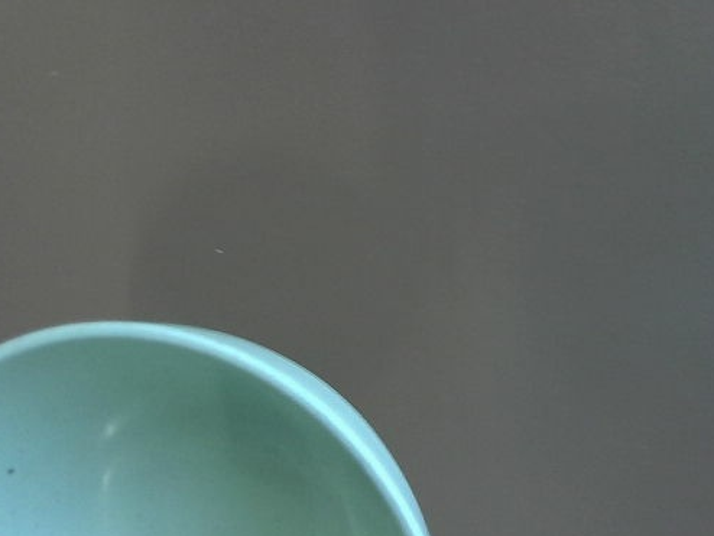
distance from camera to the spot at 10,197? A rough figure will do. 326 mm
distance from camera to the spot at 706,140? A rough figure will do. 220 mm
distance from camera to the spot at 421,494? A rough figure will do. 256 mm
